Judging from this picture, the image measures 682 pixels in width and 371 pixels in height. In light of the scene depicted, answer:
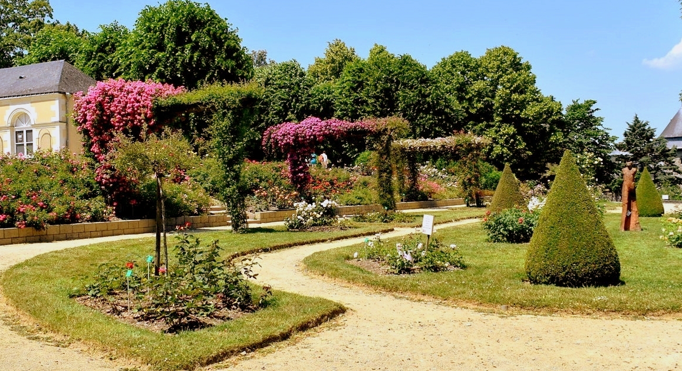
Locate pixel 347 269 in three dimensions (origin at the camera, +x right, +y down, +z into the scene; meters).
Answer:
(0.10, 1.31, 9.82)

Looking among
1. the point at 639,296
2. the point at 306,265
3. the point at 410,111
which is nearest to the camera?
the point at 639,296

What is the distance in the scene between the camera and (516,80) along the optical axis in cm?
3722

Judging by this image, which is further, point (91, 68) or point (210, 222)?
point (91, 68)

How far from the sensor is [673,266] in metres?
10.1

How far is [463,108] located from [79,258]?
3031cm

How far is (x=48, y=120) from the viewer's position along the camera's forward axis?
28.4m

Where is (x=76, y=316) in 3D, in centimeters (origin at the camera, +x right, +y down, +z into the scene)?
(-268, 133, 637)

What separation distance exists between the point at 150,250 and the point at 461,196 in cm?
1807

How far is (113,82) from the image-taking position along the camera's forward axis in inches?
644

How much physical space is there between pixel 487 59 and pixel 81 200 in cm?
2936

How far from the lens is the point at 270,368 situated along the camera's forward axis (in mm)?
5156

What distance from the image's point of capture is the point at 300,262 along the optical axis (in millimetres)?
11127

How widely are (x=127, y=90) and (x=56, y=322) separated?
11.0 meters

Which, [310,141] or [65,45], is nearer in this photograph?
[310,141]

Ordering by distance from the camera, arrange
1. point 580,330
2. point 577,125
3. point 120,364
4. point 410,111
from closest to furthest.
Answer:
point 120,364 < point 580,330 < point 410,111 < point 577,125

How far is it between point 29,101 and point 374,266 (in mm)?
24362

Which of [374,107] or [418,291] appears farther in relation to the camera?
[374,107]

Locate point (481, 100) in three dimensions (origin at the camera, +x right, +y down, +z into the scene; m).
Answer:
(8.52, -5.14, 37.77)

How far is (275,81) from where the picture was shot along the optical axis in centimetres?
3367

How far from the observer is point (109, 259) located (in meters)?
10.3

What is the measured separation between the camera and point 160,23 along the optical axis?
29.9 meters

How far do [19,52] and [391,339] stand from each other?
149 ft
